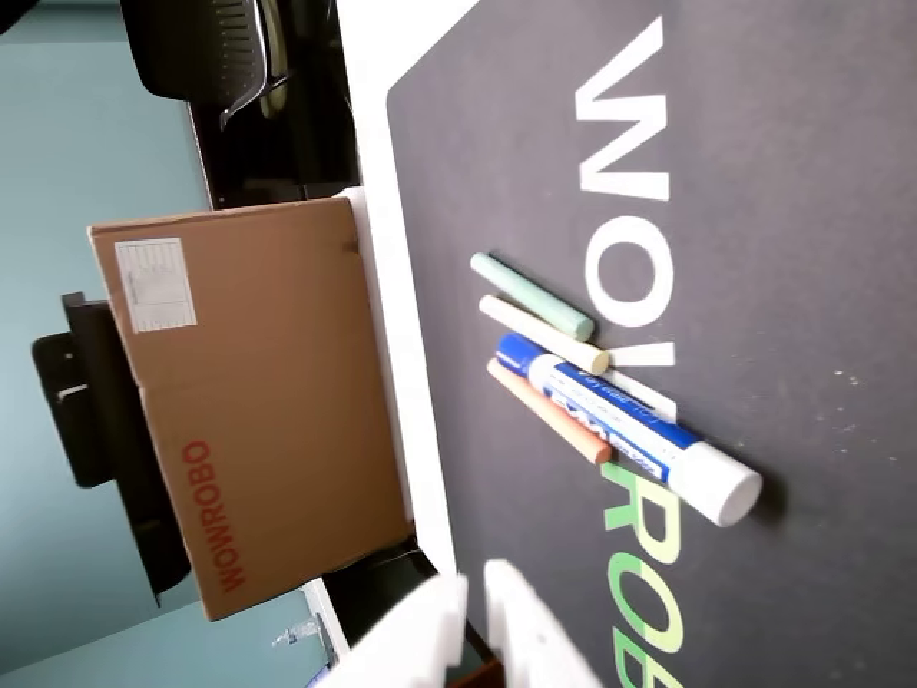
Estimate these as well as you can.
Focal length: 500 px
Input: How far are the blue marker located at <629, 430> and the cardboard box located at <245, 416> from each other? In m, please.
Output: 0.403 metres
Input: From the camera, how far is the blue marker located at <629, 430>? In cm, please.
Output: 16.4 centimetres
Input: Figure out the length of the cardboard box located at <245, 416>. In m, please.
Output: 0.390 metres
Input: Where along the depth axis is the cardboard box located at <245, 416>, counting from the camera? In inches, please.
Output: 18.6 inches
